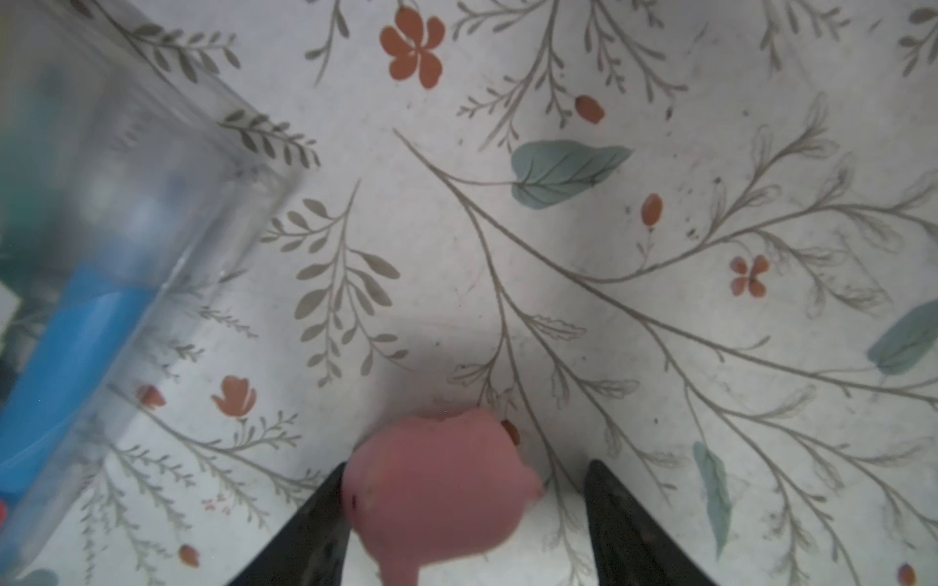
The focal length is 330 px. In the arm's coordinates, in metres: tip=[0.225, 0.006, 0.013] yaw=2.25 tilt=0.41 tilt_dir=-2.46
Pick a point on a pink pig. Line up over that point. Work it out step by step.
Pink pig: pixel (437, 483)
Spot straight below the gripper: (467, 483)
Gap right in the image: about -0.006 m
Gap up in the image: about 0.013 m
Image right, in the arm's axes = (cos(yaw), sin(yaw)) = (cos(2.25), sin(2.25)) = (-0.628, 0.778)
Image up, in the arm's axes = (-sin(yaw), cos(yaw)) = (-0.778, -0.628)
Move = gap right * image right + gap up * image up = -0.006 * (-0.628, 0.778) + 0.013 * (-0.778, -0.628) = (-0.006, -0.013) m
New position = tip + move = (0.225, 0.006) + (-0.006, -0.013) = (0.219, -0.007) m
Distance to move = sqrt((-0.006)^2 + (-0.013)^2) = 0.014 m
Lined up before the move (within 0.02 m)? 0.014 < 0.02, so yes
